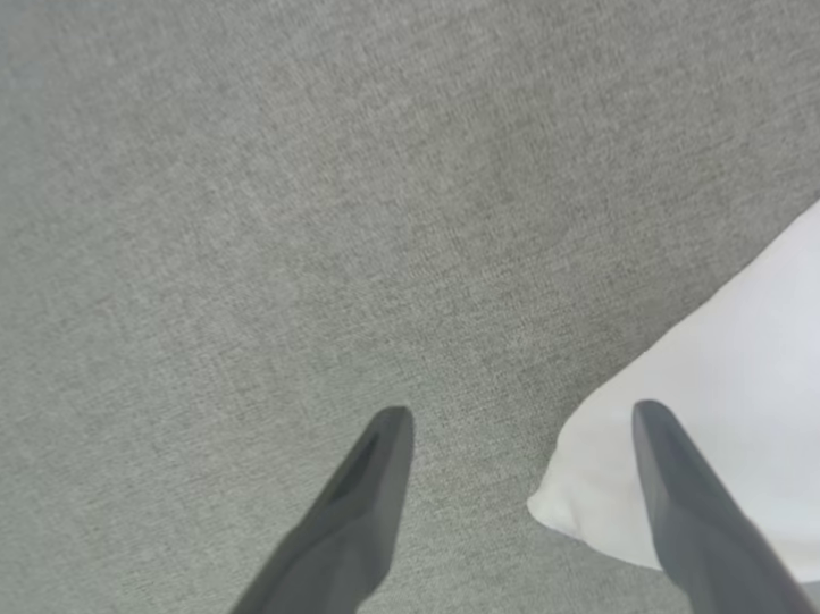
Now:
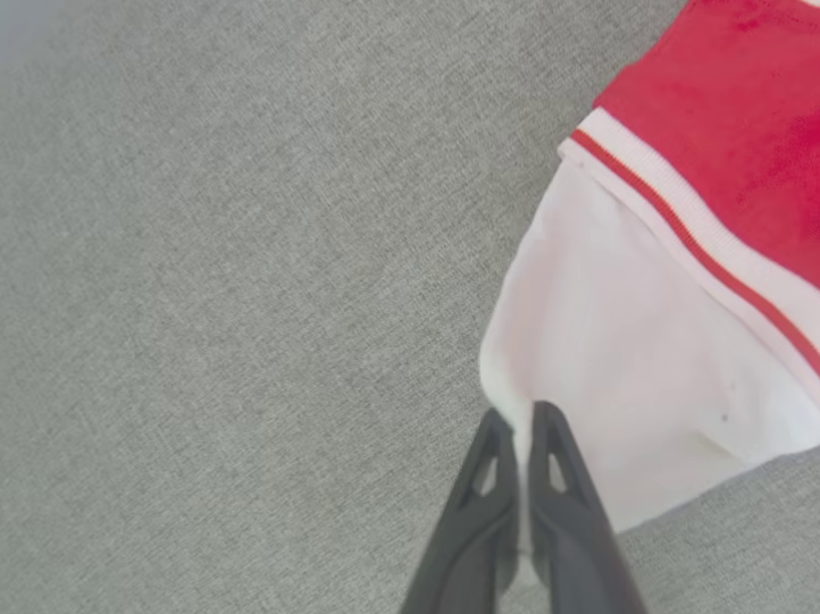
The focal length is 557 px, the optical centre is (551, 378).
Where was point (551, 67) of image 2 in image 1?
out of view
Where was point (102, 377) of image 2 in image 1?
[147, 273]
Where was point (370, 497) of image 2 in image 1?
[485, 500]
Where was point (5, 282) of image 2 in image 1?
[12, 106]
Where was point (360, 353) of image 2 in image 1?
[511, 332]
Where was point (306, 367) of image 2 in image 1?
[435, 331]
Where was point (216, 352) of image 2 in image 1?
[314, 282]
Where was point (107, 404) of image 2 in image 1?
[150, 310]
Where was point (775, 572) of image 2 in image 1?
out of view
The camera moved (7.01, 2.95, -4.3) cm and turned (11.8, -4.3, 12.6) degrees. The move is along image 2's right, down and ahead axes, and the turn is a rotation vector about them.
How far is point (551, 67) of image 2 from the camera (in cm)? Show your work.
In image 1: out of view, so can't triangulate
Estimated depth ≈ 18.8 cm
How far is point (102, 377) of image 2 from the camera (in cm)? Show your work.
In image 1: (147, 273)
Lens distortion: too large to triangulate
Estimated depth ≈ 21.8 cm
